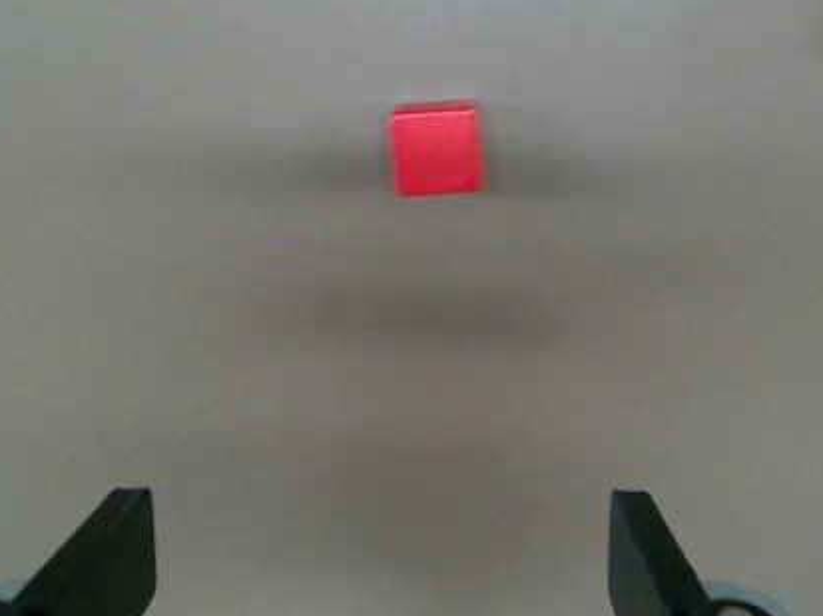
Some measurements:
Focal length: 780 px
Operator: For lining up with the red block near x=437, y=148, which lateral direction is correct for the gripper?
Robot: right
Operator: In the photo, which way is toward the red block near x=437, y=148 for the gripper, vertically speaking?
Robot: up
